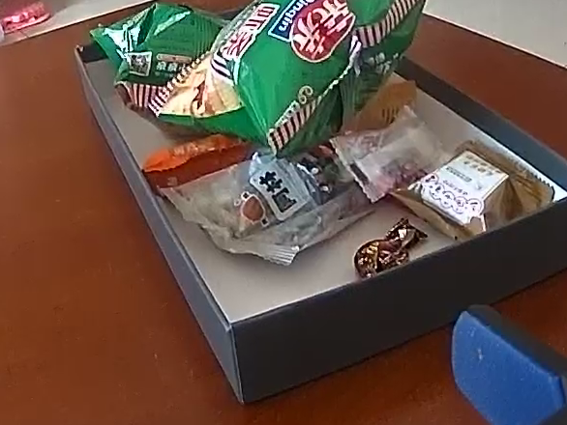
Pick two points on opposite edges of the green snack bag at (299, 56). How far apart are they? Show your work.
Actual span ≈ 7.2 cm
Opposite edges: (249, 7), (355, 112)
Span in pixels = √((355 − 249)² + (112 − 7)²) = 149 px
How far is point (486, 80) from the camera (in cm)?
48.4
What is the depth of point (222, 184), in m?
0.348
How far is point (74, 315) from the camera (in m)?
0.323
